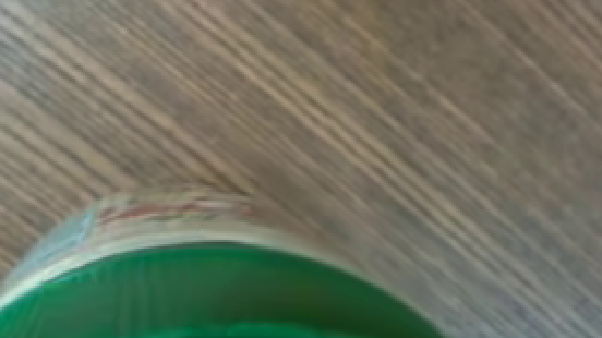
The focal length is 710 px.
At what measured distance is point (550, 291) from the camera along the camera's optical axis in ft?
0.47

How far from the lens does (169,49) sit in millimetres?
125

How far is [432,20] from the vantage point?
0.14 metres

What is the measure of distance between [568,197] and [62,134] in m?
0.10

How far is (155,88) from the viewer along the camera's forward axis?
4.92 inches

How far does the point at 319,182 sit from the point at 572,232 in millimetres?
50

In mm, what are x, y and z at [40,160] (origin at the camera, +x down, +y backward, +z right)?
(-2, -121, -46)

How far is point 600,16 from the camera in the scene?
142 millimetres

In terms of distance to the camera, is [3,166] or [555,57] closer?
[3,166]

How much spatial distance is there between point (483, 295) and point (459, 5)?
0.05 metres

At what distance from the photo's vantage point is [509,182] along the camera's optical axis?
141 millimetres

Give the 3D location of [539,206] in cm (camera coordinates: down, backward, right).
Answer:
(0.8, -14.2, 4.4)

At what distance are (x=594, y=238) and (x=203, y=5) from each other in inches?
3.39

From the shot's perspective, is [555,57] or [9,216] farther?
[555,57]

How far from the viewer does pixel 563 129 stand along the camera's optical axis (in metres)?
0.14

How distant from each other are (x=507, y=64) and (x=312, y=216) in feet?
0.15

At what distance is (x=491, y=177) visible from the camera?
14.0cm

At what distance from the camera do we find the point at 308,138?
13.2 centimetres

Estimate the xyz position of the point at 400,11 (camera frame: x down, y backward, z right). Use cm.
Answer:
(-2.7, -13.4, 1.7)

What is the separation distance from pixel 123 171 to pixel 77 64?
0.02 metres
